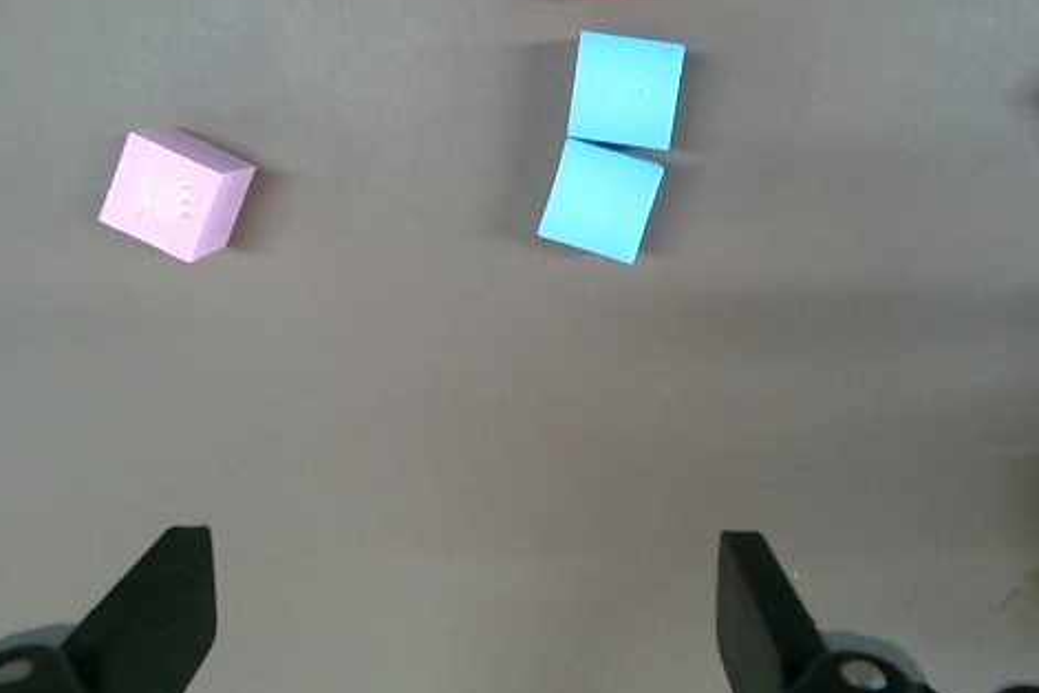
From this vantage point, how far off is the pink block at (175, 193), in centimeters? about 51.6 cm
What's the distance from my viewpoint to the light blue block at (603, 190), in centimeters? about 50.2 cm
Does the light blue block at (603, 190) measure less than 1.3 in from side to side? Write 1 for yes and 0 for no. 0
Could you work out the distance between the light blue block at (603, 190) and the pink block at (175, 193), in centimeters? about 25.8 cm
